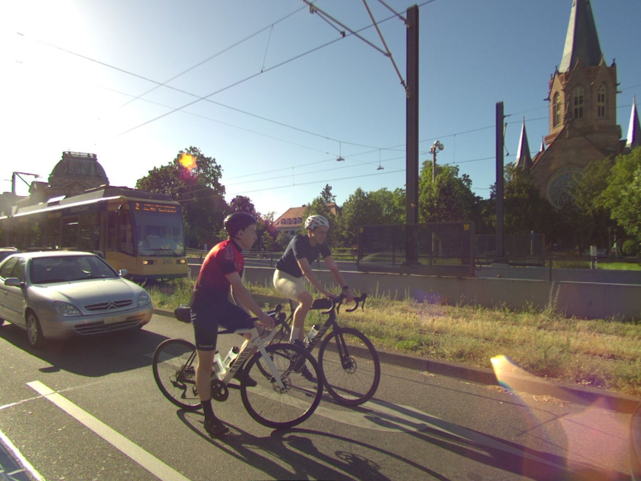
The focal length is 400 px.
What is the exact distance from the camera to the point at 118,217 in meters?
12.8

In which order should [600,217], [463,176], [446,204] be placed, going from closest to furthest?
[446,204] < [600,217] < [463,176]

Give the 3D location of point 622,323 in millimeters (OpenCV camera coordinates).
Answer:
(5038, 1343, 6978)

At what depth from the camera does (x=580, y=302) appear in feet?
25.7

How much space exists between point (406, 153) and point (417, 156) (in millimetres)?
282

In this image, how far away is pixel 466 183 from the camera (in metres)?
74.1

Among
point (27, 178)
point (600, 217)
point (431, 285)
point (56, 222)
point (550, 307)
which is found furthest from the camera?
point (600, 217)

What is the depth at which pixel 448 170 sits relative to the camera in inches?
2879

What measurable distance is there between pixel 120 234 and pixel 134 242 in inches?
56.7

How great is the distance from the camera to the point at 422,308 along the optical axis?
29.3 feet

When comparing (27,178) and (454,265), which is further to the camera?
(27,178)

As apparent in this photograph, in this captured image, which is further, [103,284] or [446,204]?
[446,204]

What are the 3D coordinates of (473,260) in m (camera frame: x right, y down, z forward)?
(3.36, 0.42, 9.01)

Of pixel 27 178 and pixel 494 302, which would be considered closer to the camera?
pixel 494 302

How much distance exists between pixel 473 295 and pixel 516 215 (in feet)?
193

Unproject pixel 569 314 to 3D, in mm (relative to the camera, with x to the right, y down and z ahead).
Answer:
(4761, 1382, 7943)

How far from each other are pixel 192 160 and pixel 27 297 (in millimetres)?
69487

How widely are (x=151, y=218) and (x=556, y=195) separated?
3362 inches

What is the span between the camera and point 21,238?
716 inches

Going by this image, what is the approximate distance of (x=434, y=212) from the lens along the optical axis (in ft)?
115

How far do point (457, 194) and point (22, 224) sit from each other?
3055 centimetres

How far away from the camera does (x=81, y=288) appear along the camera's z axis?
6.03 meters

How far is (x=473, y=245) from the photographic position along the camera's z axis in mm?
9063
